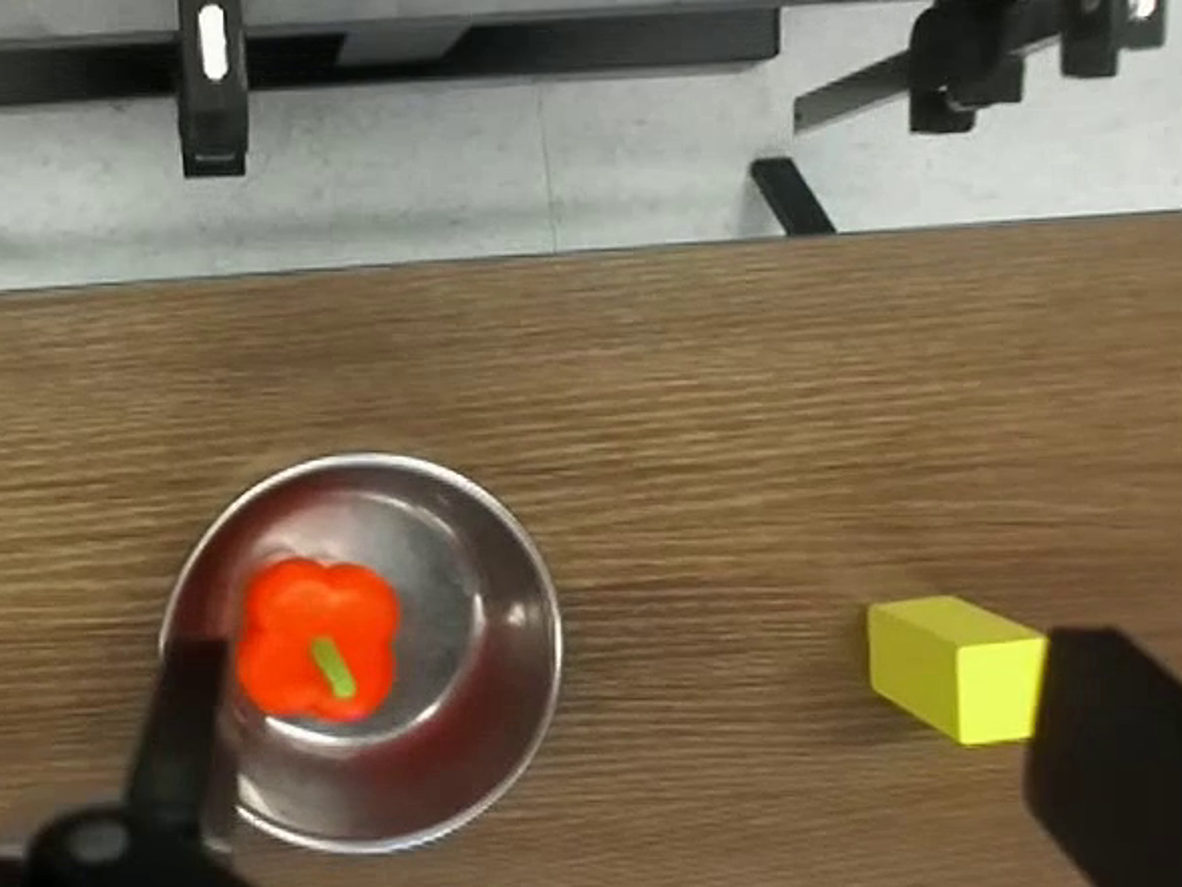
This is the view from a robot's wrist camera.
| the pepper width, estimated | 1.8 inches |
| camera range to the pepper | 17.5 inches |
